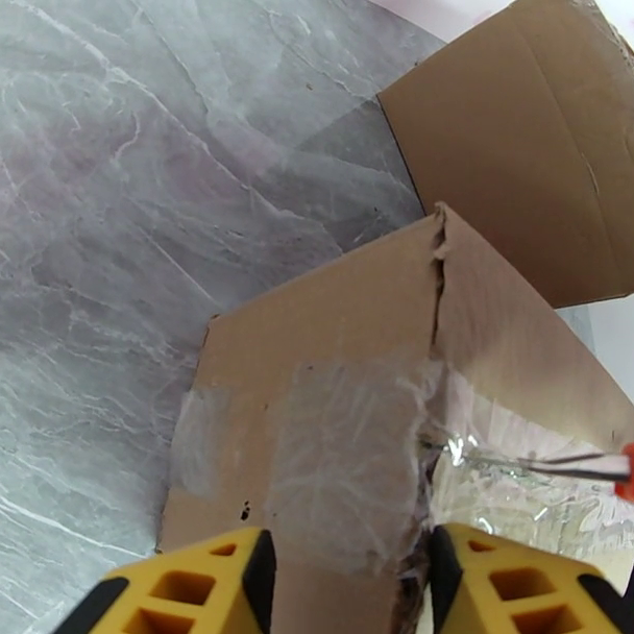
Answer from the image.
fingertip plane to the sealed box at x=323, y=356: 0.060 meters
measured fingertip distance to the open box at x=542, y=137: 0.292 meters
the sealed box at x=323, y=356 offset left or right: left by 0.012 meters
